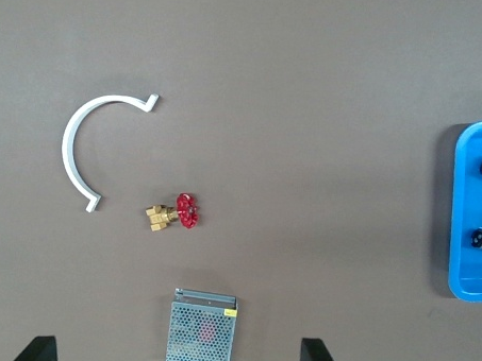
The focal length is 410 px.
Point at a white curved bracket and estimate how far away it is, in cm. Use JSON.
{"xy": [69, 134], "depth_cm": 60.1}
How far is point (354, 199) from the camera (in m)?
0.618
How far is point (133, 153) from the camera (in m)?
0.622
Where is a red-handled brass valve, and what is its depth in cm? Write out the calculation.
Pixel: (162, 216)
Edge pixels: (146, 214), (197, 209)
Span in pixels = √((197 − 146)² + (214 − 209)²) = 51 px
Physical span ≈ 7.7 cm
Distance = focal length × physical span ÷ span in pixels = 410 × 7.7 ÷ 51 = 61.9 cm
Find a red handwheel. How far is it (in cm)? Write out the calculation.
Pixel: (187, 206)
Edge pixels: (185, 193), (189, 228)
Span in pixels = √((189 − 185)² + (228 − 193)²) = 35 px
Physical span ≈ 5.1 cm
Distance = focal length × physical span ÷ span in pixels = 410 × 5.1 ÷ 35 = 59.7 cm
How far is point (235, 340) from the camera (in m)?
0.667
